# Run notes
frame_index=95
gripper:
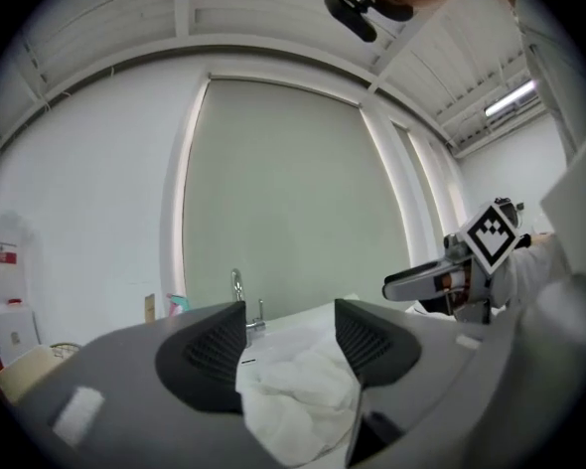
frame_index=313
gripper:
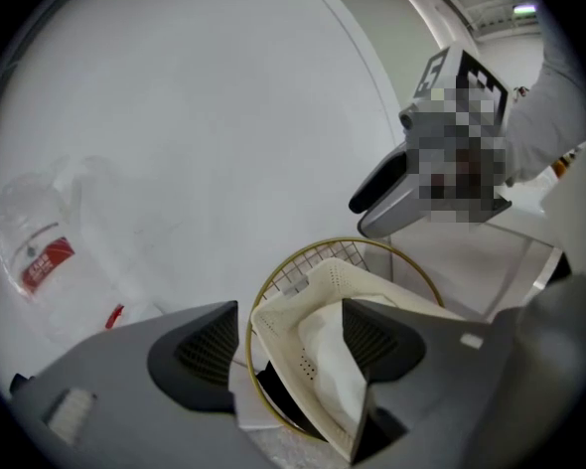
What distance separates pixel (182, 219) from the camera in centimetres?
31.2cm

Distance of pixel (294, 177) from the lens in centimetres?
36.0cm

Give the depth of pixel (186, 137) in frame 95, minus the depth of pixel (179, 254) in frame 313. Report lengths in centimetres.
30.5cm

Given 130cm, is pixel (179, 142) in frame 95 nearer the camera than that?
yes

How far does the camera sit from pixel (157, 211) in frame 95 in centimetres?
45.7cm

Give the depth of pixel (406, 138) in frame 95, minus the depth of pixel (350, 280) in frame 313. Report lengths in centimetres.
117.6cm

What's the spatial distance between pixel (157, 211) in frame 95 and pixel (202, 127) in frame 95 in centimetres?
67.6cm

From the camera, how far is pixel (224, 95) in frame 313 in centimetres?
24.6cm

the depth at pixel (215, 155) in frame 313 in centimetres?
29.0cm

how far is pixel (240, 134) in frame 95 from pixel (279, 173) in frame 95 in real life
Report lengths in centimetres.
38.2cm

